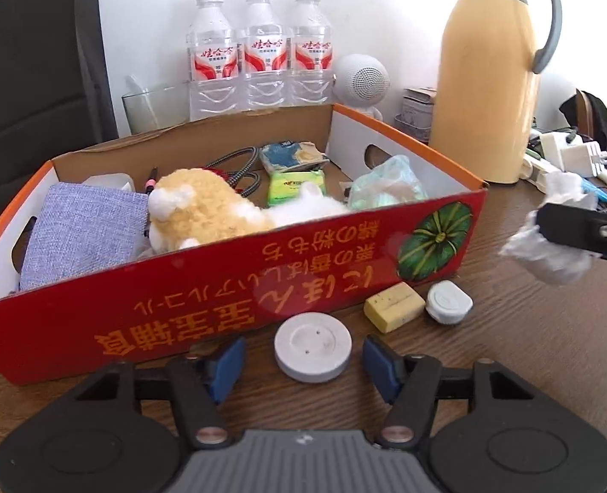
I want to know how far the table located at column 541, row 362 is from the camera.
I'd estimate 149 millimeters.
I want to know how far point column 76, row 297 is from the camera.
It's 111 millimeters away.
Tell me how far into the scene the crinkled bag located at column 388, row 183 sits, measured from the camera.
The camera is 197 millimeters from the crinkled bag located at column 388, row 183.
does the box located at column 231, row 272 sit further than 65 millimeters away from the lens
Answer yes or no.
Yes
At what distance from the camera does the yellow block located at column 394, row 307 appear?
Depth: 176 millimeters.
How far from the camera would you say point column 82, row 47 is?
216 millimeters from the camera.
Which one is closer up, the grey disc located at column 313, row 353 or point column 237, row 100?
the grey disc located at column 313, row 353
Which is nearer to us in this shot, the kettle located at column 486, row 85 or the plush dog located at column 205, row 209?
Going with the plush dog.
